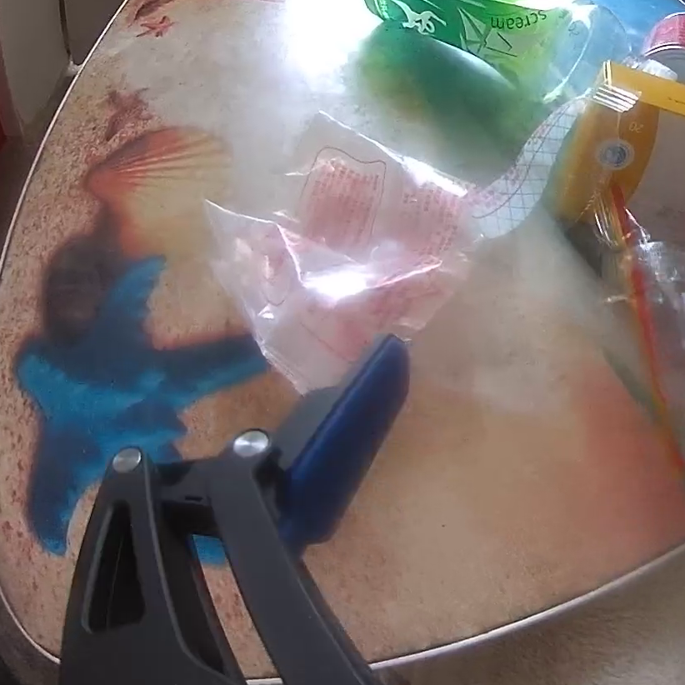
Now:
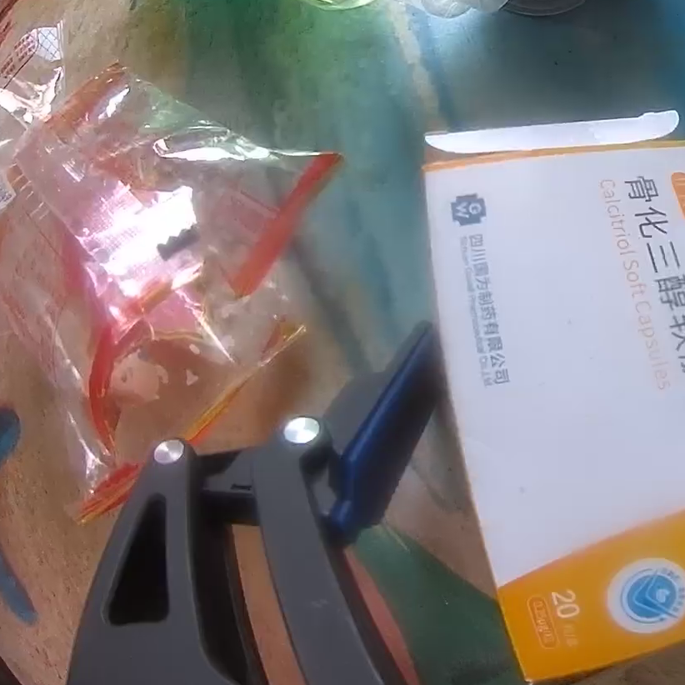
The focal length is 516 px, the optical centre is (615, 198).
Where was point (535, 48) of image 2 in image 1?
hidden
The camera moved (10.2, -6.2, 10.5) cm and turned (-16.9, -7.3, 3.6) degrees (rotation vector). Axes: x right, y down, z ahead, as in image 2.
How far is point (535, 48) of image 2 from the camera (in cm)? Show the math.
Match in image 1: hidden, so can't triangulate
Depth by eye ≈ 18.5 cm
